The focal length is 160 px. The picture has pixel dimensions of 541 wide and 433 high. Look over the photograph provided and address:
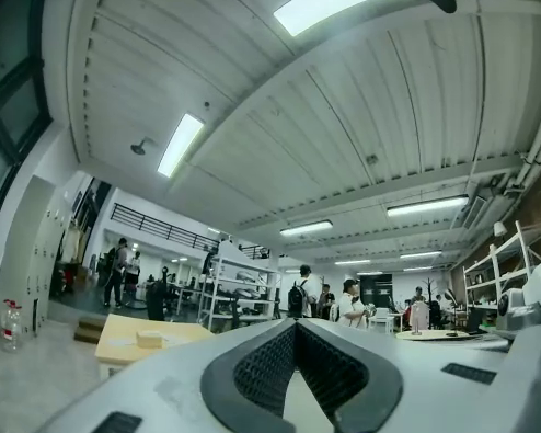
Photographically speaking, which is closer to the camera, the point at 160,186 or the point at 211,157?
the point at 211,157

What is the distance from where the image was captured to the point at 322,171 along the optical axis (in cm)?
212.0

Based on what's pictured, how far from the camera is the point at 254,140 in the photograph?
187.6 centimetres

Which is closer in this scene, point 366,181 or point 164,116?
point 164,116

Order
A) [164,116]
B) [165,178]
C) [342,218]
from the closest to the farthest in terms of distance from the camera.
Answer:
[164,116] → [165,178] → [342,218]

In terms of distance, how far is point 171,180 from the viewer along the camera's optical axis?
2.76 meters

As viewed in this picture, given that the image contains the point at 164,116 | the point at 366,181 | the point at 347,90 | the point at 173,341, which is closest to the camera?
the point at 173,341

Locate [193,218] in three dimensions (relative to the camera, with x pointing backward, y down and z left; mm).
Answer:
(-3482, 23, 1662)

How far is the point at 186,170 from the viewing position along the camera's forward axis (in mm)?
2190

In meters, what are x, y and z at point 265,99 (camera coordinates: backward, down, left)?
(-1.405, -1.083, 0.068)

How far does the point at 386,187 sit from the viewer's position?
1.98 metres

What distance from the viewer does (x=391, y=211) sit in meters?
1.99

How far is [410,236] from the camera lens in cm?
292.3

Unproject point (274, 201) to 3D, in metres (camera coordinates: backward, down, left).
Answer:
(-2.975, -0.276, -0.066)

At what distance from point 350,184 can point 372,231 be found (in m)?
1.92

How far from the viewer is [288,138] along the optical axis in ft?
5.82

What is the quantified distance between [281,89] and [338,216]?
2459 mm

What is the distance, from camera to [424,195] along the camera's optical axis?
1968 mm

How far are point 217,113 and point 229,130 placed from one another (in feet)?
0.81

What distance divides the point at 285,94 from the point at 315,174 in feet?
3.69

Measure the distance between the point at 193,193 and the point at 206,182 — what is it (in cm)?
56.1

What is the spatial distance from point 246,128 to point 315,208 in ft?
5.40
